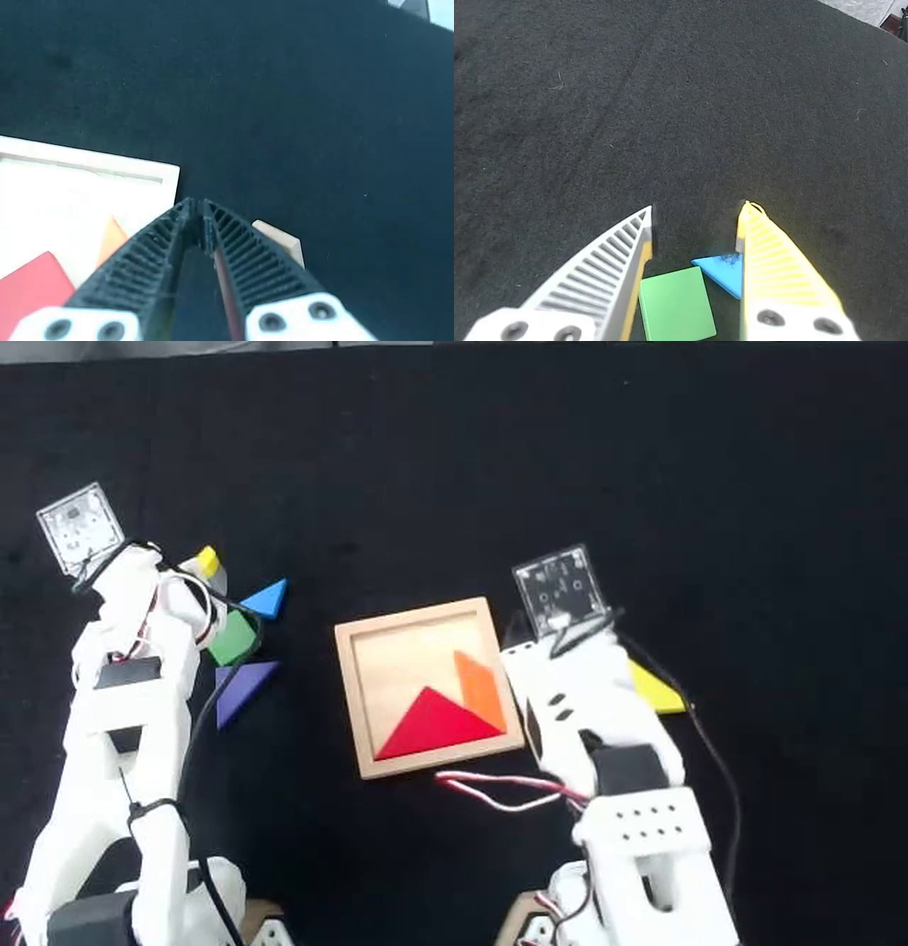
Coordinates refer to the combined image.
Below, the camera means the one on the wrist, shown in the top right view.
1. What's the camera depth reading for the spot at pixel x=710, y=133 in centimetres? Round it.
22 centimetres
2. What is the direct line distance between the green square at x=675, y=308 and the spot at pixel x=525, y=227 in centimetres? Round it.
9 centimetres
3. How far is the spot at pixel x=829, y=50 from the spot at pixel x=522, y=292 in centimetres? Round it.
29 centimetres
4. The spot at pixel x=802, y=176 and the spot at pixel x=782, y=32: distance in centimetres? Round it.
13 centimetres
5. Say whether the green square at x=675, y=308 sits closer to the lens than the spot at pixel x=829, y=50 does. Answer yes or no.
yes
